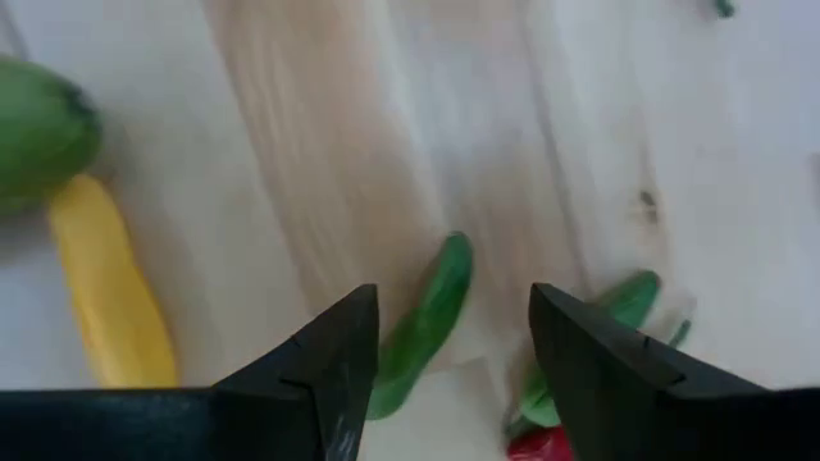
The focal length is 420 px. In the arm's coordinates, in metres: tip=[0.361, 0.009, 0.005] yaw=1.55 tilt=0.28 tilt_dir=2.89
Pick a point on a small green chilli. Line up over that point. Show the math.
Small green chilli: at (427, 320)
Spot straight below the gripper: (453, 298)
Gap right in the picture ~ -0.008 m
Gap up in the picture ~ -0.006 m
Picture right, in the arm's axes = (cos(yaw), sin(yaw)) = (cos(1.55), sin(1.55)) = (0.021, 1.000)
Picture up, in the arm's axes = (-sin(yaw), cos(yaw)) = (-1.000, 0.021)
Move = gap right * picture right + gap up * picture up = -0.008 * (0.021, 1.000) + (-0.006) * (-1.000, 0.021) = (0.006, -0.008) m
New position = tip + move = (0.361, 0.009) + (0.006, -0.008) = (0.367, 0.001) m
Distance to move = sqrt(0.006**2 + (-0.008)**2) = 0.010 m
Lined up before moving (within 0.02 m)? 0.010 < 0.02, so yes
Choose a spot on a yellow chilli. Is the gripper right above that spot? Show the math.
Yellow chilli: at (108, 296)
Spot straight below the gripper: (453, 298)
Gap right in the picture ~ -0.086 m
Gap up in the picture ~ 0.003 m
Picture right, in the arm's axes = (cos(yaw), sin(yaw)) = (cos(1.55), sin(1.55)) = (0.021, 1.000)
Picture up, in the arm's axes = (-sin(yaw), cos(yaw)) = (-1.000, 0.021)
Move = gap right * picture right + gap up * picture up = -0.086 * (0.021, 1.000) + 0.003 * (-1.000, 0.021) = (-0.005, -0.086) m
New position = tip + move = (0.361, 0.009) + (-0.005, -0.086) = (0.356, -0.077) m
Distance to move = sqrt((-0.005)**2 + (-0.086)**2) = 0.086 m
Lined up (within 0.02 m)? 0.086 >= 0.02, so no
